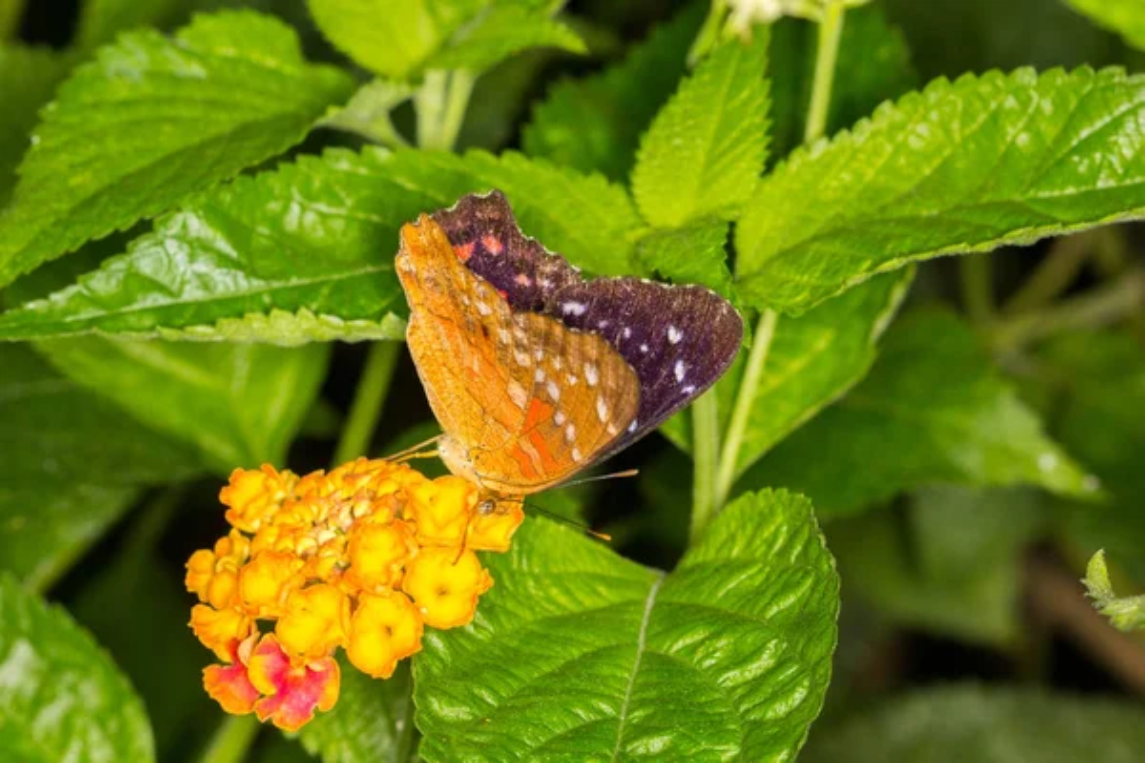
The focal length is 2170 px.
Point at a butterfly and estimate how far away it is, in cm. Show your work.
Position in the image: (544, 348)
Opposite edges: (411, 306), (697, 393)
Span in the image = sqrt((697 - 411)**2 + (393 - 306)**2) = 299 px
Actual span ~ 2.8 cm
Distance = focal length * actual span / span in the image = 2170 * 2.8 / 299 = 20.3 cm
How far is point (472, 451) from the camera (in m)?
0.208
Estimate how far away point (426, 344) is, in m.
0.204
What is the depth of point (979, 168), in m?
0.211
